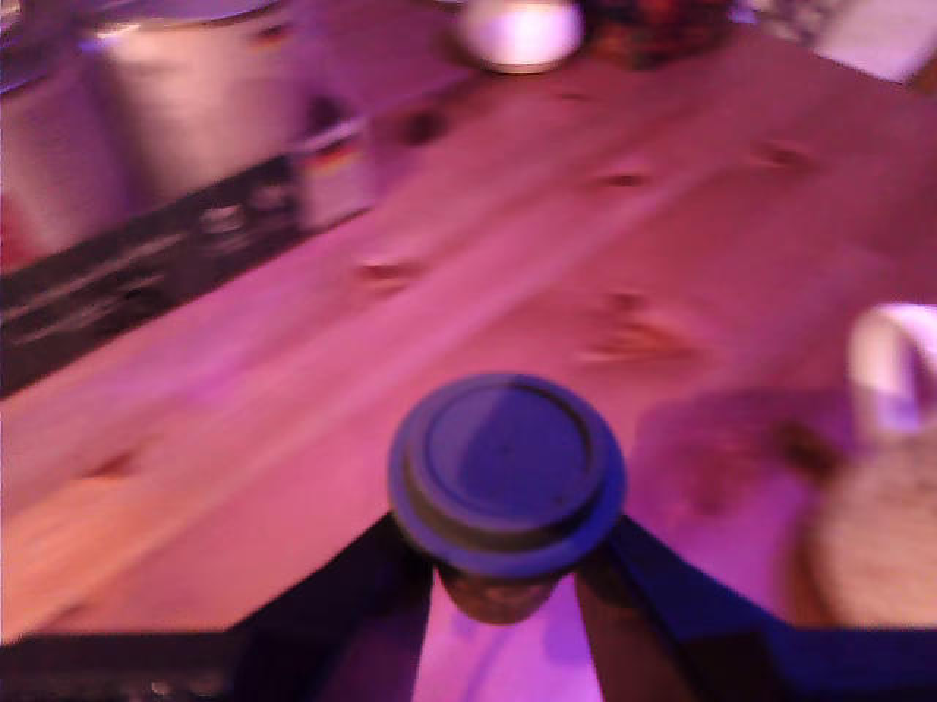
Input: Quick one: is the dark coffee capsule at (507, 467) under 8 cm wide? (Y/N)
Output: Y
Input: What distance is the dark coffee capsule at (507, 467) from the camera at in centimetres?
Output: 9.2 cm
